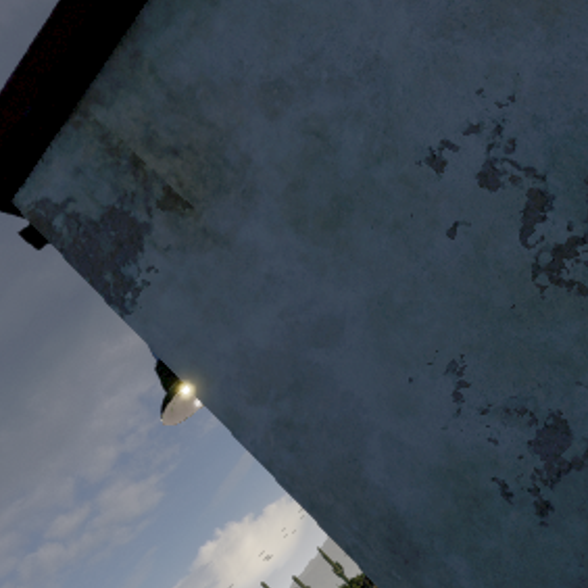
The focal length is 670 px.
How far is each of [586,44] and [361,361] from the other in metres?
1.17

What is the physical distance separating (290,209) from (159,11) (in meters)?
0.95

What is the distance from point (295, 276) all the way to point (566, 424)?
99 cm

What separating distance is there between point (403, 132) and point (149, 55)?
1.05 m

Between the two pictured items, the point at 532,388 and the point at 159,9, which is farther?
the point at 159,9

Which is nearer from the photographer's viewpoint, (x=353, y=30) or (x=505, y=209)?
(x=505, y=209)

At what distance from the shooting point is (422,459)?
6.86ft

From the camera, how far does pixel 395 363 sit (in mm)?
2158

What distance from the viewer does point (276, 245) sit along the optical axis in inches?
92.5

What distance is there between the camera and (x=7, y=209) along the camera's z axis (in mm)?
2805

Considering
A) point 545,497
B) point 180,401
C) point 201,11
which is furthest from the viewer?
point 180,401

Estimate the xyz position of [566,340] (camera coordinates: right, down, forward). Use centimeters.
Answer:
(82, 14, 198)

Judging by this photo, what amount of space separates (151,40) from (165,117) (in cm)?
31

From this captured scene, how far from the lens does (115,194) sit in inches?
103

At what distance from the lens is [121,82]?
265 centimetres

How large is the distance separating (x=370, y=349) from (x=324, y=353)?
0.16 meters

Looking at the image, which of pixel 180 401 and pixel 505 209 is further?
pixel 180 401

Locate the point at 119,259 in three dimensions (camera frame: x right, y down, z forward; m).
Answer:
(-0.66, -0.12, 2.58)

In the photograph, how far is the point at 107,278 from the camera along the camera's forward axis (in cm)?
259

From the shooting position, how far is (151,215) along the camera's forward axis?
8.35ft

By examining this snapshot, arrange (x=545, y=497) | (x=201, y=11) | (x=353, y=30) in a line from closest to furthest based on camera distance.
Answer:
(x=545, y=497) → (x=353, y=30) → (x=201, y=11)

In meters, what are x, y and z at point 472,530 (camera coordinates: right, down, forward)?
(0.56, 0.74, 2.01)

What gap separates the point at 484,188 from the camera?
212 cm
